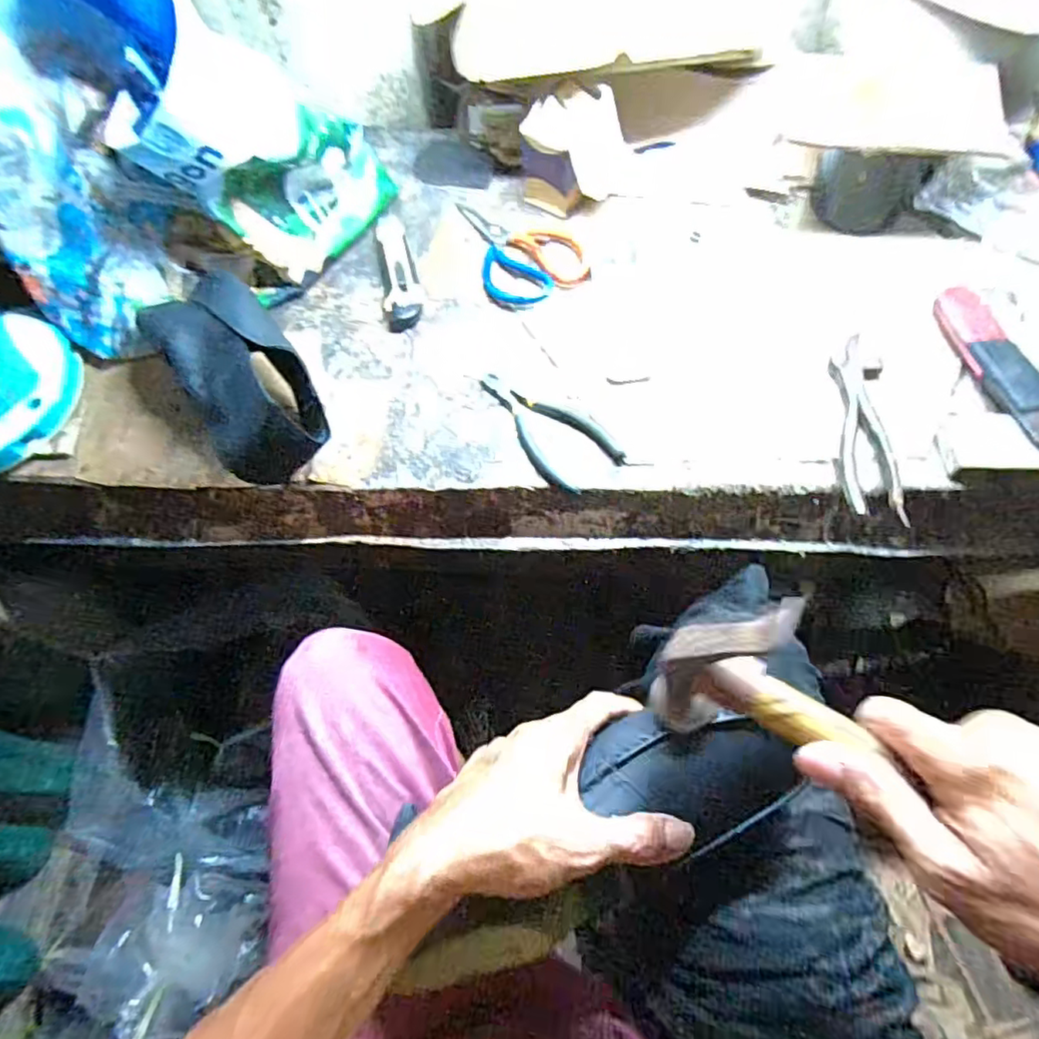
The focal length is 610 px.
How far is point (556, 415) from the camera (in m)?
0.534
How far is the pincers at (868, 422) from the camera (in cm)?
51.2
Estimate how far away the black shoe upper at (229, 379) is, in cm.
53.9
